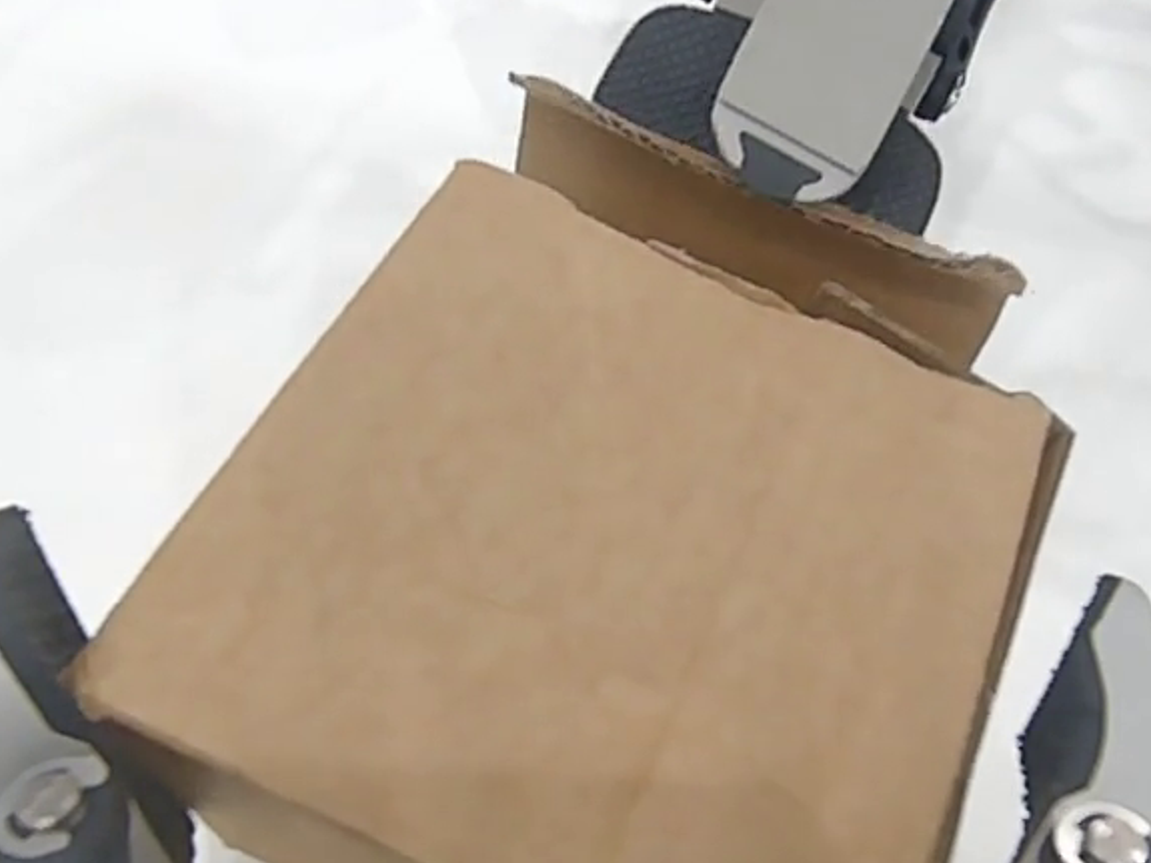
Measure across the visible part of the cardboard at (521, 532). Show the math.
Actual size ≈ 8.5 cm
Edge pixels: (255, 427), (985, 716)
Size in the image = √((985 - 255)² + (716 - 427)²) = 785 px
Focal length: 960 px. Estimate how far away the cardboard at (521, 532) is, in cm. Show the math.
Distance = focal length · actual size / size in the image = 960 · 8.5 / 785 = 10.4 cm
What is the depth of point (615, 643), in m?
0.098
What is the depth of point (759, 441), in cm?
11.1
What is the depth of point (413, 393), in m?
0.110
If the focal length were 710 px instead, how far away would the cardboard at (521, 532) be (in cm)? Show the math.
Distance = focal length · actual size / size in the image = 710 · 8.5 / 785 = 7.7 cm
